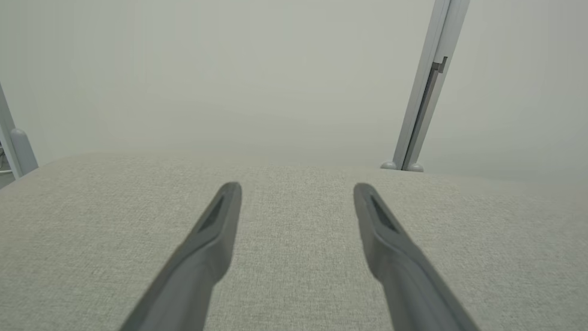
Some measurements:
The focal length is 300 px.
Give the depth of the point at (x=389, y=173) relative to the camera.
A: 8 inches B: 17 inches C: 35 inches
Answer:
B
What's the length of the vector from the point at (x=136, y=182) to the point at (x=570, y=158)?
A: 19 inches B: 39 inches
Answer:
B
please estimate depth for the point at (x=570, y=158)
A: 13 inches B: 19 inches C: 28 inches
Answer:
C
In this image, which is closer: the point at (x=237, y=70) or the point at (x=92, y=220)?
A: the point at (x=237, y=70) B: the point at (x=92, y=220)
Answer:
B
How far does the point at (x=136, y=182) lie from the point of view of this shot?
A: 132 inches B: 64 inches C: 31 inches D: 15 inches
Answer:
D
